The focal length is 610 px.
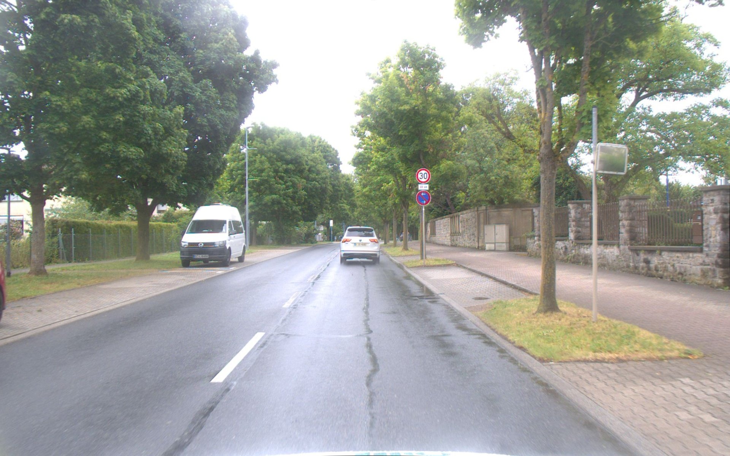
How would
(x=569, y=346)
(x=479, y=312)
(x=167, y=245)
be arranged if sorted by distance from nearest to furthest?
(x=569, y=346) → (x=479, y=312) → (x=167, y=245)

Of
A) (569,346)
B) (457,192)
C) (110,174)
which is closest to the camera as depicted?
(569,346)

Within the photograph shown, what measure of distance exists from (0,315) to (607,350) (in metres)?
8.32

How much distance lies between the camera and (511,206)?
1376 inches

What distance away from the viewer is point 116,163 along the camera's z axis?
17.2 m

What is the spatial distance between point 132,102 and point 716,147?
20.4m

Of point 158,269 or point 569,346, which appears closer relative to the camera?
point 569,346

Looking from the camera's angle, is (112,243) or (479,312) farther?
(112,243)

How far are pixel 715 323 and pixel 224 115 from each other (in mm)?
20755

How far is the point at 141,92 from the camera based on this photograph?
56.9 ft

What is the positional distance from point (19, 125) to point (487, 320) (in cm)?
1501

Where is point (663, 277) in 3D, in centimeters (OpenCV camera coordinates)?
(706, 122, 1483)

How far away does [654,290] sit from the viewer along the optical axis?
1235 cm

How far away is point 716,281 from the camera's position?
12906mm

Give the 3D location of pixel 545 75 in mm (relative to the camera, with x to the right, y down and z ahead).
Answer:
(2679, -2176, 9437)

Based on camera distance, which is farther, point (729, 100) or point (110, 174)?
point (729, 100)

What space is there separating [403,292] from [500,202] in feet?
70.9

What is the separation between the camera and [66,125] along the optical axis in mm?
16097

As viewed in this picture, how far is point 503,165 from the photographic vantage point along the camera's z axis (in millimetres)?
35370

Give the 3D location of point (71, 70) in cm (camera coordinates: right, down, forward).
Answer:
(-889, -434, 1821)

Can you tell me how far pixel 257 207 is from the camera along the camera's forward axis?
49917 millimetres

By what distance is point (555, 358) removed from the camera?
23.5 ft

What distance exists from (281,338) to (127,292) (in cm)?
700
